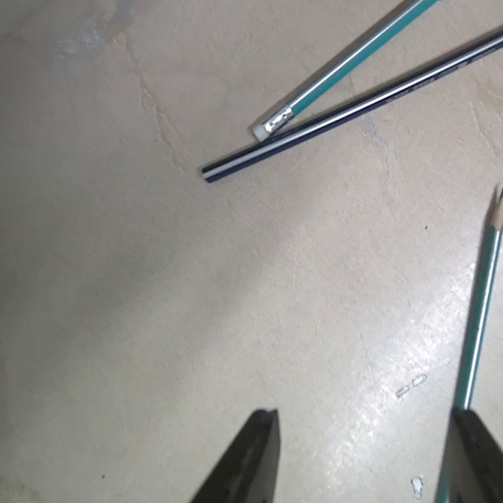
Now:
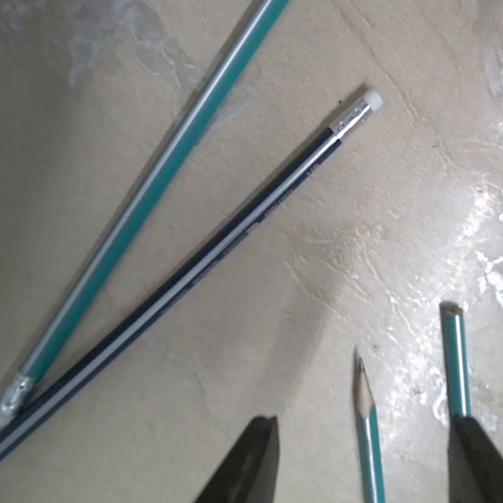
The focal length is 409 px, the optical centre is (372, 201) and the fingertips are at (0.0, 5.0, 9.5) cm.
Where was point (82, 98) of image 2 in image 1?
out of view
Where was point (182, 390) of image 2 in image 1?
[374, 168]
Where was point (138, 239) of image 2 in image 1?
[382, 49]
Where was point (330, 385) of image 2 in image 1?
[473, 203]
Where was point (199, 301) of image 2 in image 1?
[406, 108]
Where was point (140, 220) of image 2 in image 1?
[388, 37]
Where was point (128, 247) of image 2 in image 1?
[374, 52]
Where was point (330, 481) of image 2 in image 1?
[452, 279]
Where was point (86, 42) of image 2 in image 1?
out of view
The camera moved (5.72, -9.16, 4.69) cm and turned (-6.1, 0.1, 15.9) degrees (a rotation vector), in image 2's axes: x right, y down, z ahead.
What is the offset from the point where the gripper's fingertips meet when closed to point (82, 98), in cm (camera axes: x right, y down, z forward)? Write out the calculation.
Same point in image 1: out of view, so can't triangulate
Depth ≈ 11.9 cm
Right of the camera ≈ -8.4 cm
Down from the camera ≈ -2.8 cm
From the fingertips = (right, down, depth) - fingertips = (-8.4, -2.8, 11.9) - (0.0, 5.0, 9.5) = (-8.4, -7.8, 2.4) cm
Between the fingers? no
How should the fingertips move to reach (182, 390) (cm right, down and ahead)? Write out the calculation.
Same point in image 1: (374, 168)
Lens distortion: small
With the camera's turn undone = (374, 168) rotated by (6.1, -0.1, -15.9) degrees = (358, 125)
Parallax in y = 125 - 390 = -265 px
Pixels from centre = 125 - 201 = -76 px
Depth = (focal length × move down - pixels from centre × move ahead) / parallax = (409 × (-9.16) - (-76) × 4.69) / (-265) = (-3746.44 - (-356.44)) / (-265) = -3390 / (-265) = 12.8 cm
Right of the camera ≈ -5.9 cm
Down from the camera ≈ 5.5 cm
From the fingertips = (right, down, depth) - fingertips = (-5.9, 5.5, 12.8) - (0.0, 5.0, 9.5) = (-5.9, 0.5, 3.3) cm
Between the fingers? no
